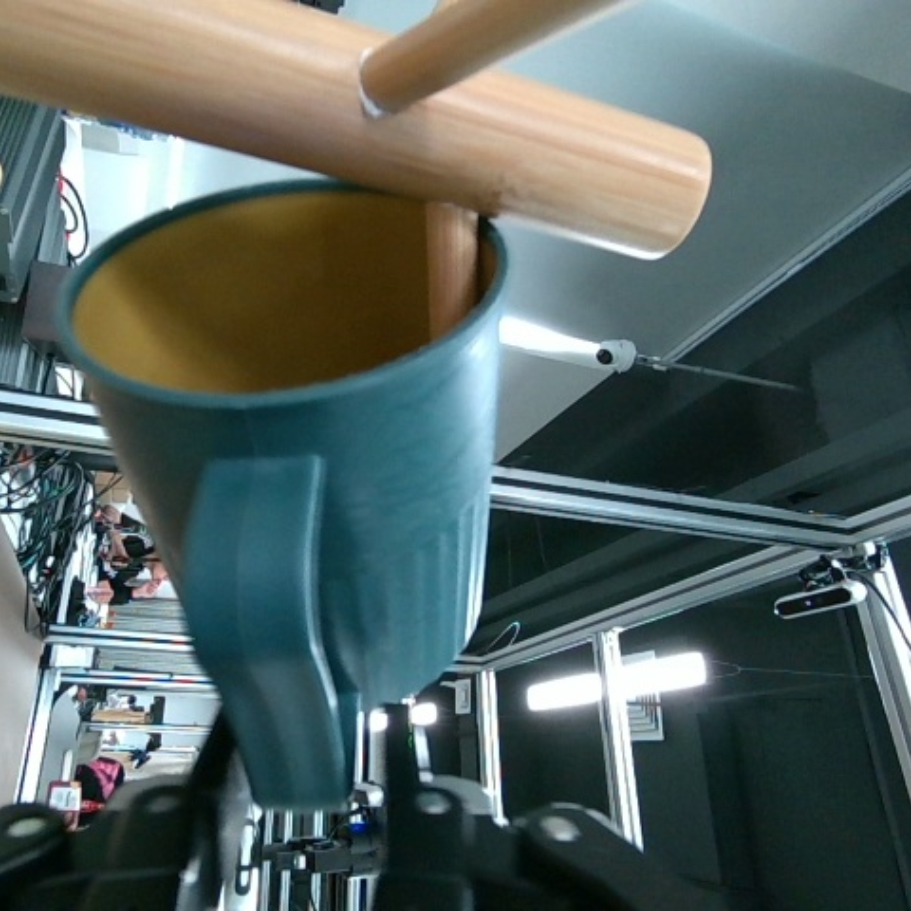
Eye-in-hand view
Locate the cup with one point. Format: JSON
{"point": [302, 458]}
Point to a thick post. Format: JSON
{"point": [264, 95]}
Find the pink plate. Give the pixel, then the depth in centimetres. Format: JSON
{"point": null, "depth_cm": null}
